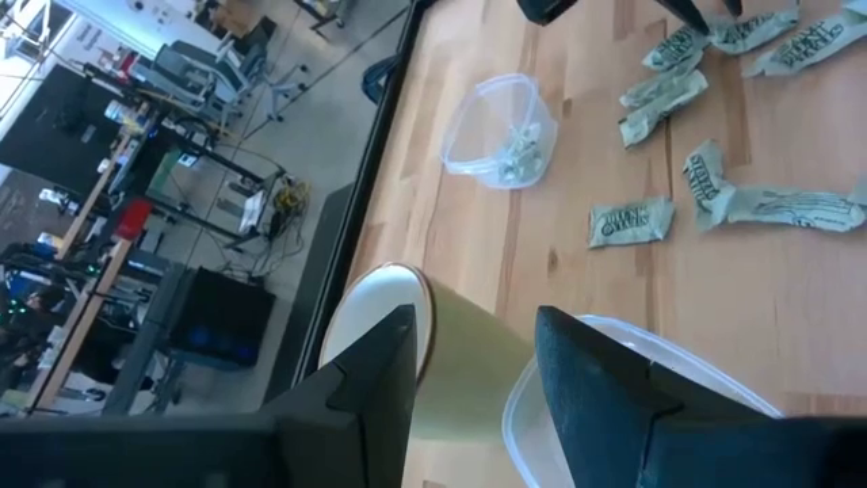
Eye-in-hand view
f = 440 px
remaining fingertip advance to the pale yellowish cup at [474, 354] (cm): 10
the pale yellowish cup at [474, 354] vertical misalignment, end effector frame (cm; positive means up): -8
